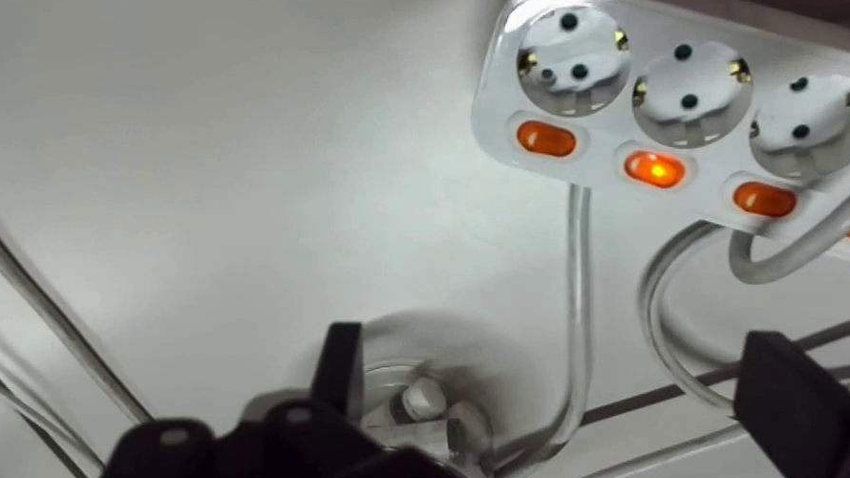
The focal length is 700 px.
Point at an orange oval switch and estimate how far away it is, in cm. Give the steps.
Location: (548, 141)
Opposite edges: (517, 132), (575, 146)
Span in pixels = sqrt((575 - 517)**2 + (146 - 132)**2) = 60 px
Actual span ~ 2.2 cm
Distance from the camera = focal length * actual span / span in pixels = 700 * 2.2 / 60 = 25.7 cm
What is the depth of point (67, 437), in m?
0.442
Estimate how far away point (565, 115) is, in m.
0.254
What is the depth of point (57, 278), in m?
0.387
